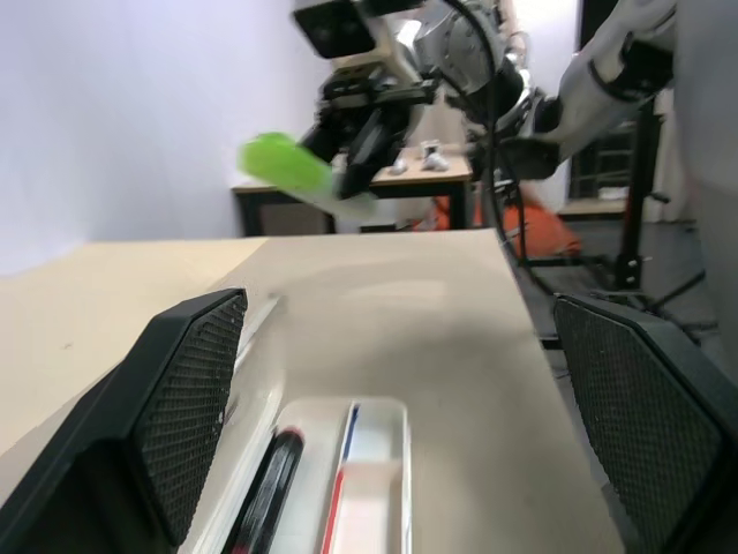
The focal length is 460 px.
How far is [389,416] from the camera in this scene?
323mm

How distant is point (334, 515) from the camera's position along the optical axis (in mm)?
240

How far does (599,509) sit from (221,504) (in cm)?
20.3

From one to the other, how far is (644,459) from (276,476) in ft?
0.733

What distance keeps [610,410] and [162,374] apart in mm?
74

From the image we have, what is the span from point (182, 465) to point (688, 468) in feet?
0.236

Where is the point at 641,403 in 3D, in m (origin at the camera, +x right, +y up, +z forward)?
(0.043, -0.019, 0.070)

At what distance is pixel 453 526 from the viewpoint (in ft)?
0.770

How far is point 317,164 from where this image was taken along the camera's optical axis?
310mm

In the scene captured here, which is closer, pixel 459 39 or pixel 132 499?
pixel 132 499

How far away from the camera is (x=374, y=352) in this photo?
412 mm

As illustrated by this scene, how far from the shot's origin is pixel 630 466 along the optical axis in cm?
7.3

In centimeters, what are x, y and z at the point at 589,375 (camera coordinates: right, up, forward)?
(4.3, -1.9, 8.7)

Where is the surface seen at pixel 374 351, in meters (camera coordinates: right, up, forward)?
(0.006, -0.066, 0.415)

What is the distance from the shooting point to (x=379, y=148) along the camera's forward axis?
1.071 feet

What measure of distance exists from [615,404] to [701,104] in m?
0.293

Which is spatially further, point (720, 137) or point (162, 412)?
point (720, 137)

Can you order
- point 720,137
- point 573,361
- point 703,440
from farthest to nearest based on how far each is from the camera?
point 720,137 → point 573,361 → point 703,440

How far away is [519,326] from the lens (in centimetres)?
44.9

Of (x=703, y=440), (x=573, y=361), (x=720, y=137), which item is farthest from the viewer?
(x=720, y=137)

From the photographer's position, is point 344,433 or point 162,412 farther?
point 344,433

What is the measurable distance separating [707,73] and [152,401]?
0.349m

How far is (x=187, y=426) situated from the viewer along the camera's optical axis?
2.77 inches
